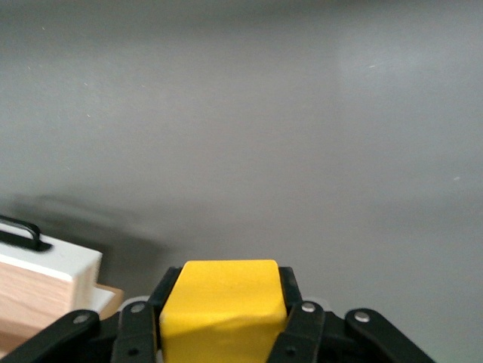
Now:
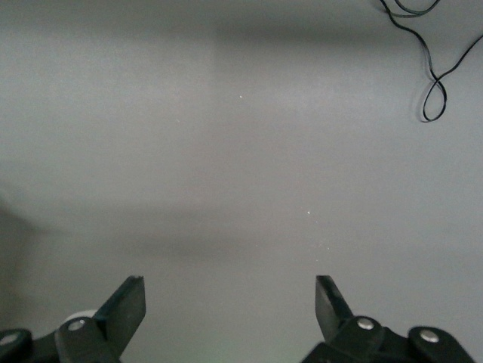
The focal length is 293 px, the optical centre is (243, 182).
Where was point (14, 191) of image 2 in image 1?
[136, 213]
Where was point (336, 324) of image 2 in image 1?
on the gripper
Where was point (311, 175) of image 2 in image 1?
[457, 136]
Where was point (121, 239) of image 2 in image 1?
[255, 242]
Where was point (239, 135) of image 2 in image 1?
[374, 108]
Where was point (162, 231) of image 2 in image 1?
[299, 226]
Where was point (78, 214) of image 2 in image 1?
[207, 224]
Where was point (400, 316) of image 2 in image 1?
out of view
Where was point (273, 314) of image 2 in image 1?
[426, 290]
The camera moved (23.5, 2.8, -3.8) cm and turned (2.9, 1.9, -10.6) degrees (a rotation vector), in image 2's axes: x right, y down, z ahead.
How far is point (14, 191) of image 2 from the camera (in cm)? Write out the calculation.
Same point in image 1: (136, 213)
Lens distortion: small
Corrected for the turn = (136, 213) rotated by (-2.9, -1.9, 10.6) degrees = (119, 207)
Disparity in x = 119 - 14 = 105 px
Pixels from centre = 119 - 243 = -124 px
Depth = (focal length × move right - pixels from centre × move ahead) / disparity = (293 × 23.5 - (-124) × (-3.8)) / 105 = (6885.5 - 471.2) / 105 = 6414.3 / 105 = 61.1 cm
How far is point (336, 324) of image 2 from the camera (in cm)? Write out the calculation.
Same point in image 1: it moves with the camera, so can't triangulate
Depth by eye ≈ 11.5 cm
